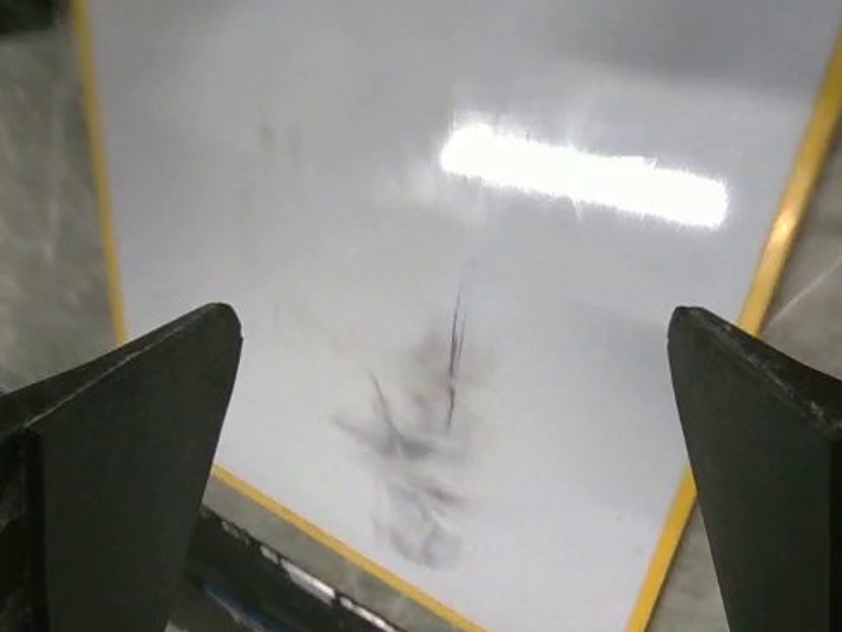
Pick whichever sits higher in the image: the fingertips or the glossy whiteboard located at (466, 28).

the glossy whiteboard located at (466, 28)

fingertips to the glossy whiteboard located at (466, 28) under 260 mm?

yes

